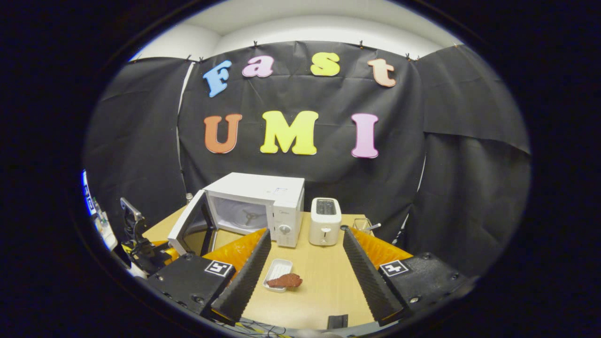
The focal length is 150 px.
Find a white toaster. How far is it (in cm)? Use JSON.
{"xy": [326, 215], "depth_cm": 57.8}
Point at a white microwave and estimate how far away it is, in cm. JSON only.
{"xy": [236, 198], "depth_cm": 54.2}
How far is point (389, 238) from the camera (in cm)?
101.9
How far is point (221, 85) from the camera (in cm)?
81.2
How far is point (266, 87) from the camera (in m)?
0.820
